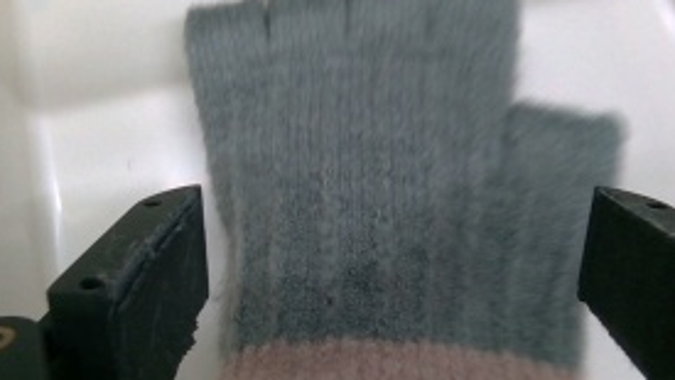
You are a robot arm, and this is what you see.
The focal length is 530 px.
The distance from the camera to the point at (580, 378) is 12.9 cm.
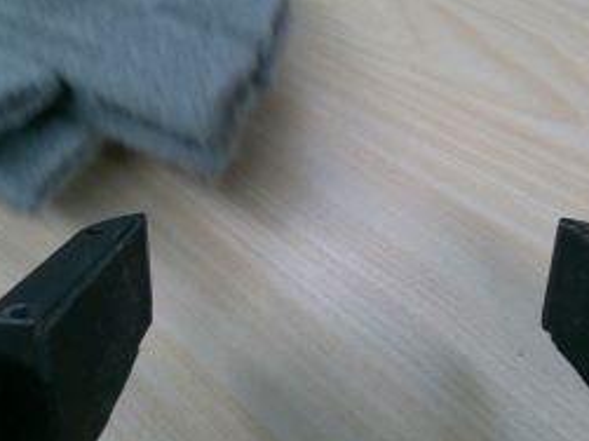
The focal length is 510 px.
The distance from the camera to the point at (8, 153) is 12.1 cm.
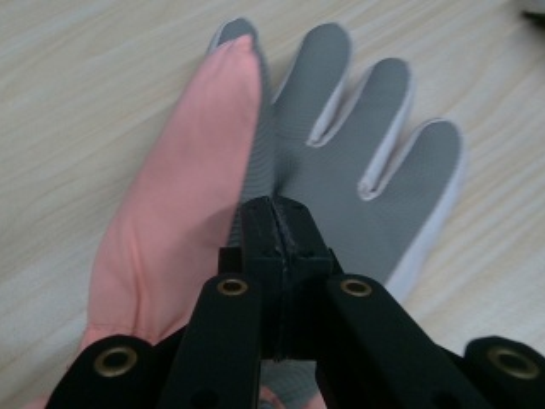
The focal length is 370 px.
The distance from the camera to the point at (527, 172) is 18.1 cm.
